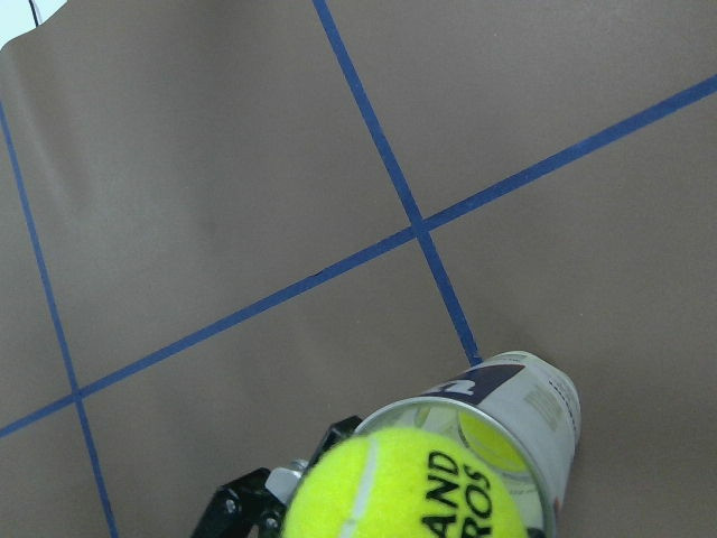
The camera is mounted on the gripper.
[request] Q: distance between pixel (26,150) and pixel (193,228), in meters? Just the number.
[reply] 0.254
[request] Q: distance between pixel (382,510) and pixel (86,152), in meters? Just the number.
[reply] 0.541
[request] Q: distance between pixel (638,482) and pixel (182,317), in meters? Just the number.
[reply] 0.388
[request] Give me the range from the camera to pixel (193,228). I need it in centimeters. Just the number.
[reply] 48.1
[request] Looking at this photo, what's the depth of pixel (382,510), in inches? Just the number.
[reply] 4.5
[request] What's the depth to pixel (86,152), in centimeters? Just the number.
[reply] 53.8
